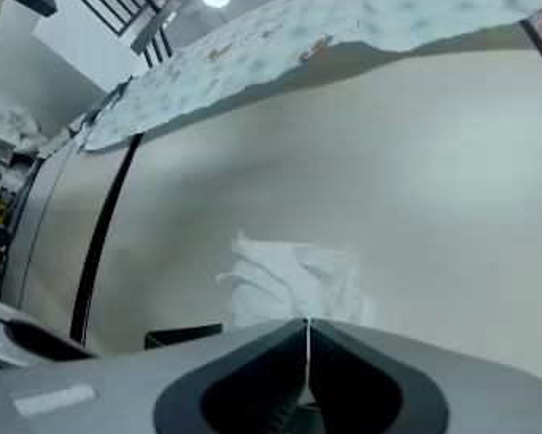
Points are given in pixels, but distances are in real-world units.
distance from the point at (487, 0) to the point at (204, 204) is roughly 52.4 centimetres
The point at (183, 169) has a depth from the camera of 43.2 centimetres.
Comparing the point at (436, 97) with the point at (274, 72), the object at greater depth is the point at (274, 72).
The point at (506, 223) sits 14.5 centimetres from the camera.
In this image, the depth of the point at (204, 204) is roughly 36.3 centimetres.
The distance between the lens and the point at (487, 0) is 17.3 centimetres.
The point at (387, 205) has a depth from the camera of 21.2 centimetres.
The point at (387, 205) lies at a distance from the point at (183, 169) of about 35.9 centimetres.
